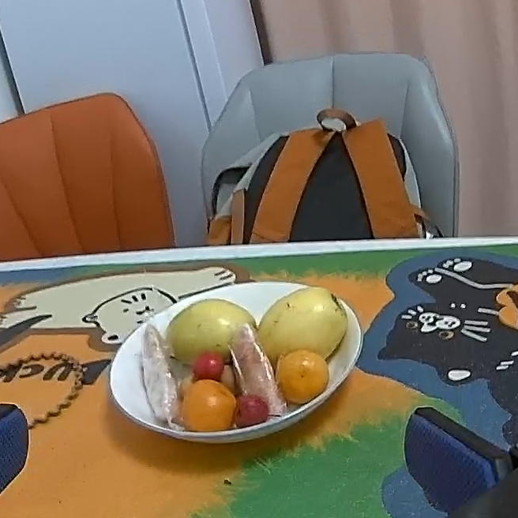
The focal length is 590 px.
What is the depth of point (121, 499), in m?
0.40
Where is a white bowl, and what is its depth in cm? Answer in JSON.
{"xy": [124, 387], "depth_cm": 46.9}
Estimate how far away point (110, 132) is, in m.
1.28
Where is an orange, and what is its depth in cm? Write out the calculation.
Pixel: (299, 373)
Endpoints: (294, 350), (311, 400)
Size in the image = √((311 - 294)² + (400 - 350)²) = 53 px
Real size ≈ 3.9 cm
Distance = focal length × real size / size in the image = 590 × 3.9 / 53 = 43.4 cm
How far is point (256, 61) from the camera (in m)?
1.55
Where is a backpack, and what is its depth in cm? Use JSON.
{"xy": [321, 183], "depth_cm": 92.7}
